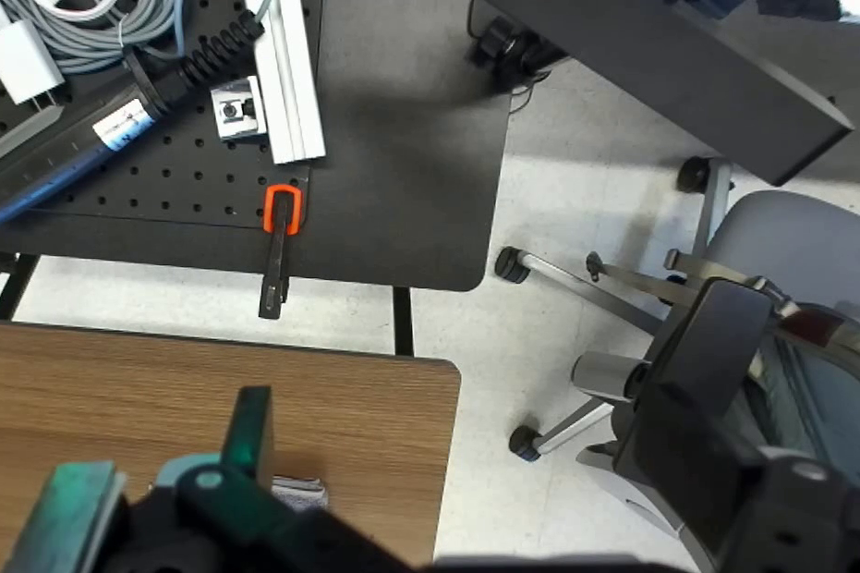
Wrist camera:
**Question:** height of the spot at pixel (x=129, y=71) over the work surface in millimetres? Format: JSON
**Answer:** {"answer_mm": 15}

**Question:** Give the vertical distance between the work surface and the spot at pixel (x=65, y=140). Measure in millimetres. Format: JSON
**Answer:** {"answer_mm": 41}

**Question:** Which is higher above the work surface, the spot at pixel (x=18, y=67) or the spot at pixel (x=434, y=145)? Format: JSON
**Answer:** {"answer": "spot at pixel (x=18, y=67)"}

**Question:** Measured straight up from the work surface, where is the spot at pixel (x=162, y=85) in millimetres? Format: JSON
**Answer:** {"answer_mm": 36}

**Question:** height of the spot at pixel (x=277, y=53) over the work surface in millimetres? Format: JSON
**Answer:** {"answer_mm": 27}

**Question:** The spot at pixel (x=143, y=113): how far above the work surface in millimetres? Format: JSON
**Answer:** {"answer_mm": 39}

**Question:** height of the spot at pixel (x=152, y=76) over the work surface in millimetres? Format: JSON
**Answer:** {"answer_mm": 21}

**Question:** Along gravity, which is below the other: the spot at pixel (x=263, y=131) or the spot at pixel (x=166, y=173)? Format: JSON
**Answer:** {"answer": "spot at pixel (x=166, y=173)"}

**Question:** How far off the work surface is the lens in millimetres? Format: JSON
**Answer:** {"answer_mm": 636}

